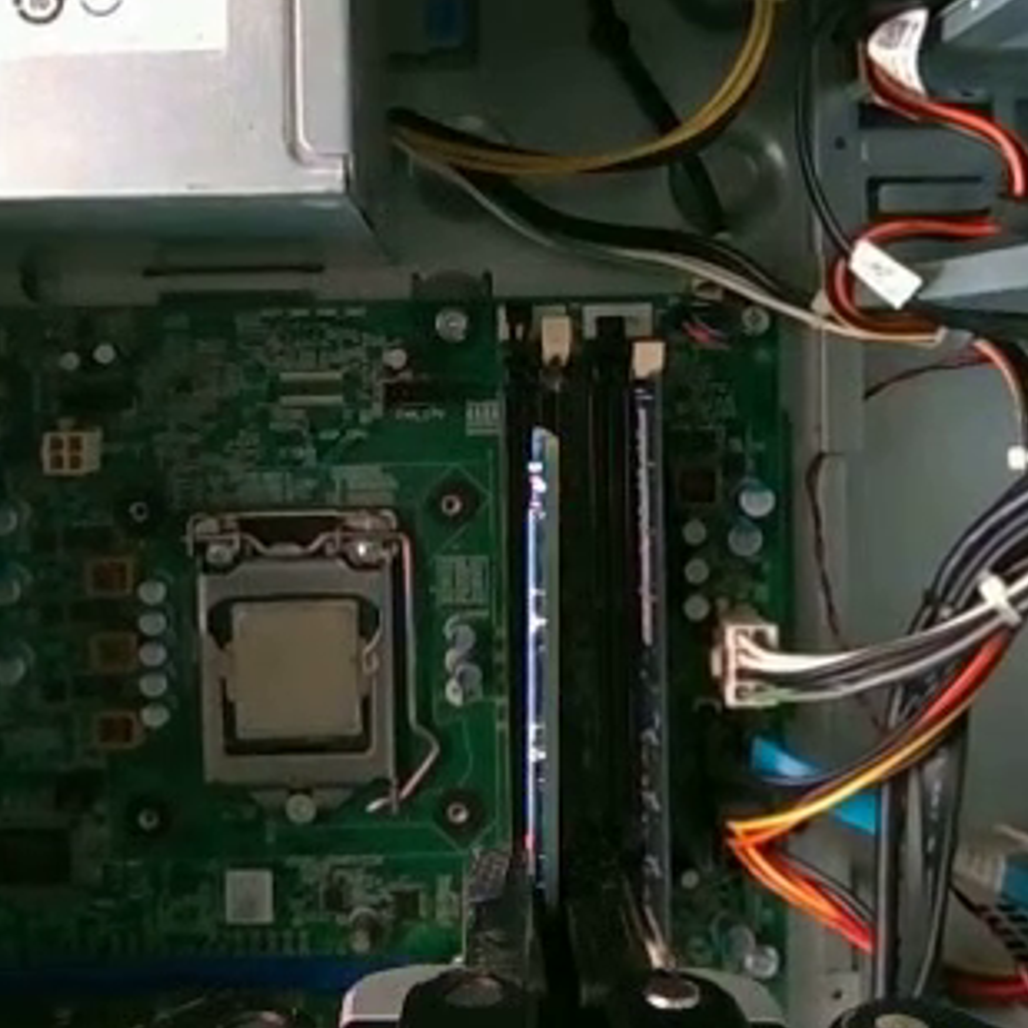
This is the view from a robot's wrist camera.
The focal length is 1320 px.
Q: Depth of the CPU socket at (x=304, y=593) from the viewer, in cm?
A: 31.4 cm
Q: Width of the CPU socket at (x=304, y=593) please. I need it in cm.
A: 4.6 cm
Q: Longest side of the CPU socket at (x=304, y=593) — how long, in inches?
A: 2.6 in
